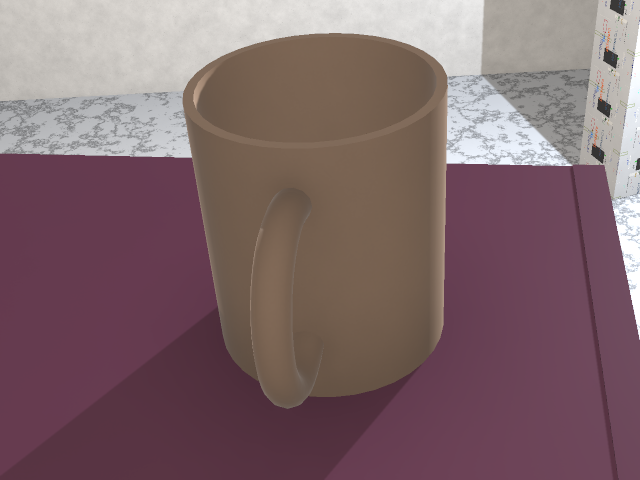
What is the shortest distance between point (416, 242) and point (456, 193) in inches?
4.43

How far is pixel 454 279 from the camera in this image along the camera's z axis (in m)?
0.303

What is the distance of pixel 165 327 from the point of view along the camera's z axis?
0.959 feet

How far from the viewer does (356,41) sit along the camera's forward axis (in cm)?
26.8

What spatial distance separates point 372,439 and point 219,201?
0.262 feet

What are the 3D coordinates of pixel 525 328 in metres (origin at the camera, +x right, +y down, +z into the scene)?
(0.066, 0.028, 0.280)

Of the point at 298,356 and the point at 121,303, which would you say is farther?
the point at 121,303

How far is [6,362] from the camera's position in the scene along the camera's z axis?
283mm

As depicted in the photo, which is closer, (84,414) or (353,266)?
(353,266)

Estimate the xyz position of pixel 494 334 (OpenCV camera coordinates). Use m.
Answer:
(0.056, 0.030, 0.279)

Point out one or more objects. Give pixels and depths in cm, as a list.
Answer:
- mug [342,198]: 22.1 cm

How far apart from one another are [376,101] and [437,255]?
0.181ft

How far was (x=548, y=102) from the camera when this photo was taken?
3326mm

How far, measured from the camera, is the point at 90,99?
11.899 feet

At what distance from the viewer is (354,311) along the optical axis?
0.243m

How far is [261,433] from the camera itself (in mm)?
251

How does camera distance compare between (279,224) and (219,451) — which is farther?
(219,451)

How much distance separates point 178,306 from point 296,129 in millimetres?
74
